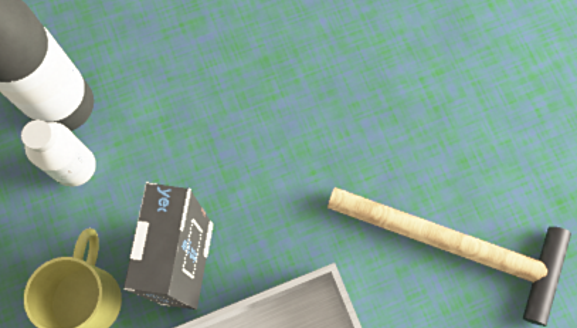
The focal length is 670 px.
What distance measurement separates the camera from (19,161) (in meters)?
0.81

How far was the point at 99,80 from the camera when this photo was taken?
83.6 centimetres

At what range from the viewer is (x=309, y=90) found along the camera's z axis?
828 millimetres

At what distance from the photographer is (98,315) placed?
0.69m

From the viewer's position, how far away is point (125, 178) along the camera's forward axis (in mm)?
800
